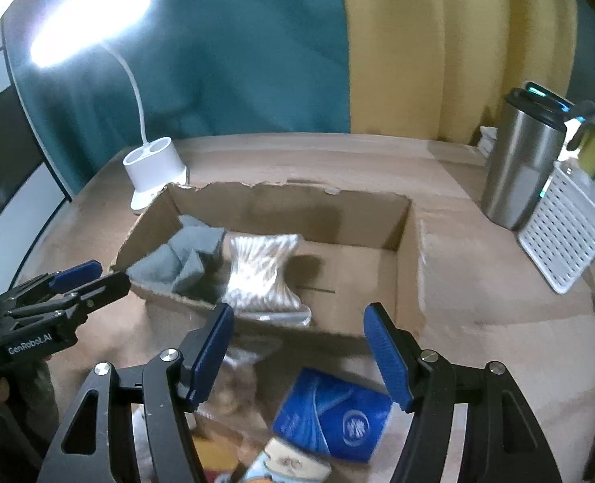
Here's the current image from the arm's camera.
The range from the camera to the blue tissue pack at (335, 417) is 0.136 m.
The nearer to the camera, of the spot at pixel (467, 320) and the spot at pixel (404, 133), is the spot at pixel (467, 320).
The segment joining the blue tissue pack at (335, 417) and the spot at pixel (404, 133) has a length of 0.431 m.
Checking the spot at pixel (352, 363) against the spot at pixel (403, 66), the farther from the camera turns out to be the spot at pixel (403, 66).
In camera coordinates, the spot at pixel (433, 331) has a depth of 0.178 m.
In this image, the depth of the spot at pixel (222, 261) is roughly 0.247 m.
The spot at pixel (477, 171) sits 0.309 m from the camera.
